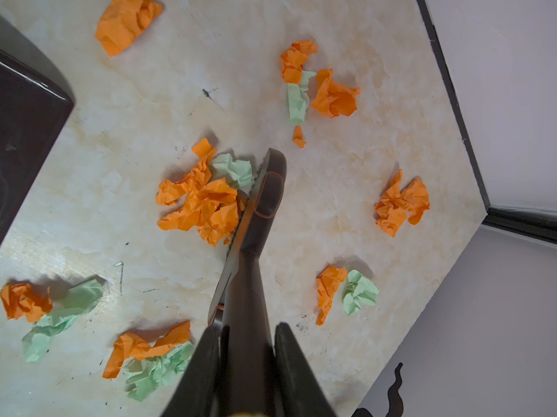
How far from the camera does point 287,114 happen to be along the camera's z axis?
284 mm

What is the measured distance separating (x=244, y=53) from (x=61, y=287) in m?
0.28

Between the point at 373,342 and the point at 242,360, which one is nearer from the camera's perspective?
the point at 242,360

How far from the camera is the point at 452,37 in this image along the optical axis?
40.2cm

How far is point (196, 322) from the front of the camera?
0.950 feet

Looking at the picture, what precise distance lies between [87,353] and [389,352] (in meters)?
0.52

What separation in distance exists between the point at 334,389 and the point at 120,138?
0.50m

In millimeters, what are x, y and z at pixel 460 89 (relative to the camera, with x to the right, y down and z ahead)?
(306, -192, 458)

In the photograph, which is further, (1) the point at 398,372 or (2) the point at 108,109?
(1) the point at 398,372

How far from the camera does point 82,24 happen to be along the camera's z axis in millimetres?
170

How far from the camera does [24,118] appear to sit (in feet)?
0.54

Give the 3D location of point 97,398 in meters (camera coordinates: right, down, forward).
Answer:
(-0.196, 0.193, 0.250)

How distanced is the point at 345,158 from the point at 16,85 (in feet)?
1.12

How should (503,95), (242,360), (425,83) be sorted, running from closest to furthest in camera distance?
(242,360), (425,83), (503,95)

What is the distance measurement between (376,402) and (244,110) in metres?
0.62

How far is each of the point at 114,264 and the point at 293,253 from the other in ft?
0.70

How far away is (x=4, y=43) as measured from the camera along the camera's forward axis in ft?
0.49

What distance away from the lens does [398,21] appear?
0.34m

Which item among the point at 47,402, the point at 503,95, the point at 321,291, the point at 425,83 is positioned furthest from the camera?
the point at 503,95

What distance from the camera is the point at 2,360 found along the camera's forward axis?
0.643 feet

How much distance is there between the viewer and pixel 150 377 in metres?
0.26

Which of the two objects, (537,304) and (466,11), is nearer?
(466,11)

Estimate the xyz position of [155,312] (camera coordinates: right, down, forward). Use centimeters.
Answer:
(-13.6, 10.7, 26.0)
